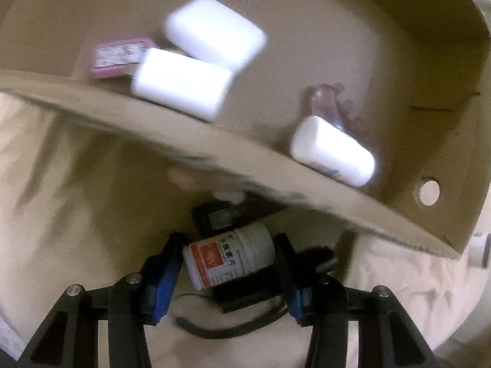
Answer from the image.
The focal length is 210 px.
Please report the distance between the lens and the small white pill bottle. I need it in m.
0.100 m

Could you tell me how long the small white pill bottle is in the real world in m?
0.046 m

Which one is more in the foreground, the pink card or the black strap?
The pink card

